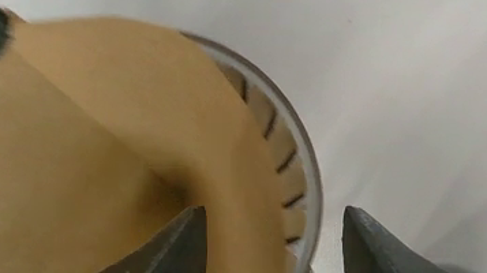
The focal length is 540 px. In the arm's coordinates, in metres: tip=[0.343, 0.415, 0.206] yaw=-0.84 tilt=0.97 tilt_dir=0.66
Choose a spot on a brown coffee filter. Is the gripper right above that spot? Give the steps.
Brown coffee filter: pixel (18, 148)
Going straight down, the gripper lands at: (271, 218)
Offset right in the picture ≈ -0.075 m
Offset up in the picture ≈ 0.021 m
Picture right, in the arm's axes = (cos(yaw), sin(yaw)) = (cos(-0.84), sin(-0.84)) = (0.667, -0.745)
Picture up, in the arm's axes = (-sin(yaw), cos(yaw)) = (0.745, 0.667)
Move = offset right × picture right + offset up × picture up = -0.075 × (0.667, -0.745) + 0.021 × (0.745, 0.667) = (-0.034, 0.070) m
New position = tip + move = (0.343, 0.415) + (-0.034, 0.070) = (0.309, 0.485) m
Distance to move = √((-0.034)² + 0.070²) = 0.078 m
Lined up (within 0.02 m)? 0.078 ≥ 0.02, so no
